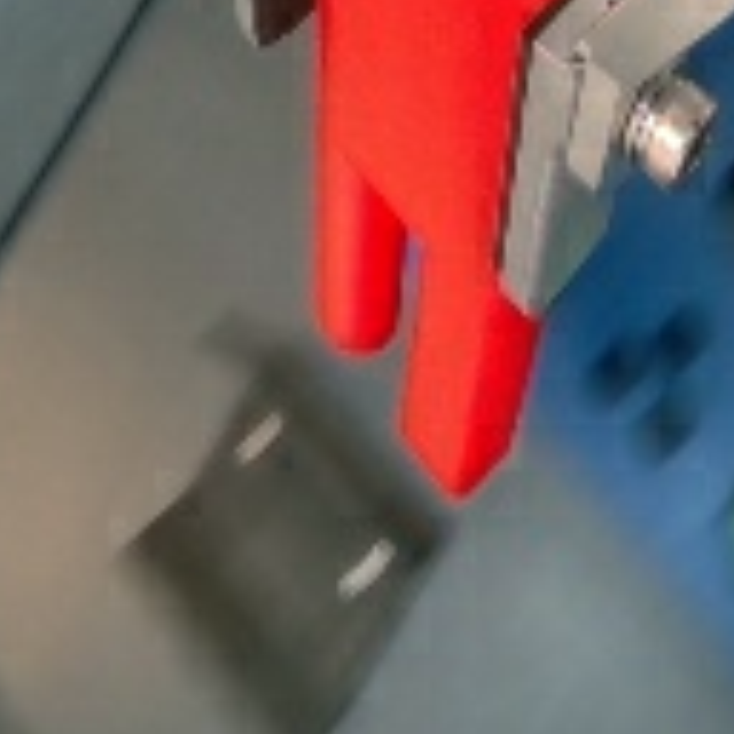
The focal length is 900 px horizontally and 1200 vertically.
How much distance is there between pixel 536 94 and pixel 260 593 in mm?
377

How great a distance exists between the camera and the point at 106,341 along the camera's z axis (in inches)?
19.94

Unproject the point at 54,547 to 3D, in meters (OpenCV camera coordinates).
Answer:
(-0.174, 0.075, 0.504)

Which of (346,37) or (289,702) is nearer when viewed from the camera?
(346,37)

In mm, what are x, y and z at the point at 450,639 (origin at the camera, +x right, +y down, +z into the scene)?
(40, 98, 440)

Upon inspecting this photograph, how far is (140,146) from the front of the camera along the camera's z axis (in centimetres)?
51.1

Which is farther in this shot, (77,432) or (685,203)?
(77,432)

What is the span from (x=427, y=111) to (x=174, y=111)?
1.296 feet

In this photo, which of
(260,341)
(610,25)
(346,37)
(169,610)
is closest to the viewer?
(610,25)

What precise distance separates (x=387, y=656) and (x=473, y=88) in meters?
0.349

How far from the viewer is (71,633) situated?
0.497m

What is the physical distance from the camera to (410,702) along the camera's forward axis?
443 millimetres

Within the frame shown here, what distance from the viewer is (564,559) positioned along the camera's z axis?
1.405ft

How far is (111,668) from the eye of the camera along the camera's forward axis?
0.489 meters

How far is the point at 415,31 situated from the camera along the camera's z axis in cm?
13.2

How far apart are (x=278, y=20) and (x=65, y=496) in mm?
400

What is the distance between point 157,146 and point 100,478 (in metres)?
0.144

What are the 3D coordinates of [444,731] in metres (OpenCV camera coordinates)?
(0.037, 0.130, 0.438)

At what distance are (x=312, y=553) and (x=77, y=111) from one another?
0.243 metres

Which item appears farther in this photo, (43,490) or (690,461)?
(43,490)

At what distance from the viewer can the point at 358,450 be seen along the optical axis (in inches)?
18.11

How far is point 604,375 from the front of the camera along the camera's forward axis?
15.24 inches

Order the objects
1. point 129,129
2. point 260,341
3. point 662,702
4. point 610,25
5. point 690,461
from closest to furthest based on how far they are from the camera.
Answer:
point 610,25 → point 690,461 → point 662,702 → point 260,341 → point 129,129
